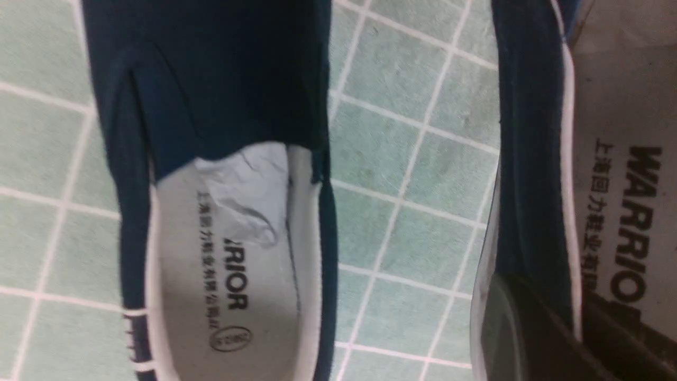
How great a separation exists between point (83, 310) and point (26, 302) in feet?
0.072

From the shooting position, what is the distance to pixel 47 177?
196 millimetres

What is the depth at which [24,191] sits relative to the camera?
0.637 feet

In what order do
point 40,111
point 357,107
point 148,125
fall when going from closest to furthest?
point 148,125
point 40,111
point 357,107

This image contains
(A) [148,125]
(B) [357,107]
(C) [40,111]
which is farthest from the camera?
(B) [357,107]

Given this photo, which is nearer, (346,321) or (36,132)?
(36,132)

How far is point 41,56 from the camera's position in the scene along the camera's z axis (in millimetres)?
189

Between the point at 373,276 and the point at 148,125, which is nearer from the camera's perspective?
the point at 148,125

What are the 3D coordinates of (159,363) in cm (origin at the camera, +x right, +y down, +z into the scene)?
(-5.5, 5.1, 14.6)

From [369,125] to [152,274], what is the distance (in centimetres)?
13.1

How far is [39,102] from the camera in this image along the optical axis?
0.628 feet

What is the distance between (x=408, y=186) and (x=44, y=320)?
0.578ft

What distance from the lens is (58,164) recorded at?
19.7cm

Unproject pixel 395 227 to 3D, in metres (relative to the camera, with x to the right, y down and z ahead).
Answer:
(0.028, 0.016, 0.248)

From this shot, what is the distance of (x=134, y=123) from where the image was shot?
0.140 m

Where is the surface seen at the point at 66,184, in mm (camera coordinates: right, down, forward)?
(-114, -5, 199)

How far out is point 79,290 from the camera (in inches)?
8.11

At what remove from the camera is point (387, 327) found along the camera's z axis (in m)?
0.256

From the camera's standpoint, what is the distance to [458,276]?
263 millimetres

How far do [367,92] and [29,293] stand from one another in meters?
0.173

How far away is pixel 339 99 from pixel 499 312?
151 millimetres

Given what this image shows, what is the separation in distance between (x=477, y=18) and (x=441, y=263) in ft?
0.423
